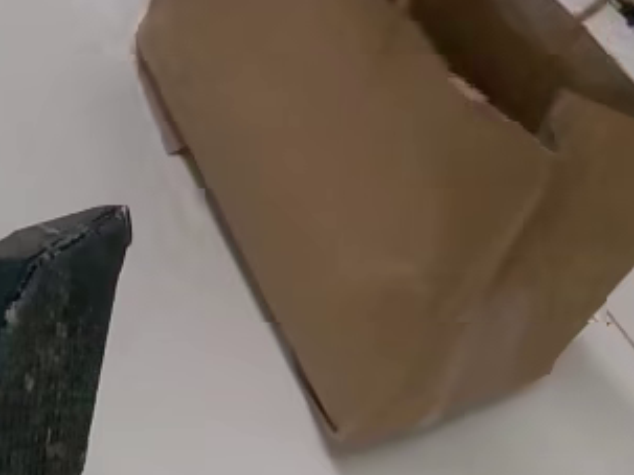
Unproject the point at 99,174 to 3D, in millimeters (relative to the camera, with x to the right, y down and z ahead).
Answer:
(-85, -25, 325)

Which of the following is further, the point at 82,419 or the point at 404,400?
the point at 404,400

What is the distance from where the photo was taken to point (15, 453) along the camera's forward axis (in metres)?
0.072

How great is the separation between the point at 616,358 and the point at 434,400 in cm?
12.7

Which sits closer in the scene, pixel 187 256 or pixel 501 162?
pixel 501 162

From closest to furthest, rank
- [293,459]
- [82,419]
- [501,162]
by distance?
1. [82,419]
2. [501,162]
3. [293,459]

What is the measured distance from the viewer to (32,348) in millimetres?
75

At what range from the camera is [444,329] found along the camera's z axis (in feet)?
0.783

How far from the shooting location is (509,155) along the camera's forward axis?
0.202 meters

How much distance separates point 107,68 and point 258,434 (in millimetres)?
175

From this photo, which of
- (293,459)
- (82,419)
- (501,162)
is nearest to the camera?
(82,419)

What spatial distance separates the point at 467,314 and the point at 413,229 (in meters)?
0.029

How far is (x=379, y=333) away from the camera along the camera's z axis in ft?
0.838

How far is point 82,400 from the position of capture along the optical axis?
0.296ft

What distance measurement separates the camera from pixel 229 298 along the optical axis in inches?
12.34

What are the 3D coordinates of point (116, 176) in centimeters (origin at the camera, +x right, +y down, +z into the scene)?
(-7.9, -2.4, 32.8)

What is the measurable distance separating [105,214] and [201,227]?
0.755 feet

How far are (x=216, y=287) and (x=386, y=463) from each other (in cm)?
8.8

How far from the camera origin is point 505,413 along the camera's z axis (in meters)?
0.327

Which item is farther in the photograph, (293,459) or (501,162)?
(293,459)

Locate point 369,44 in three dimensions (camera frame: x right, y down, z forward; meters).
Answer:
(0.015, -0.054, 0.228)

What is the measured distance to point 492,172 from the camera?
0.207 meters

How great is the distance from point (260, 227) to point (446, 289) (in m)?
0.091
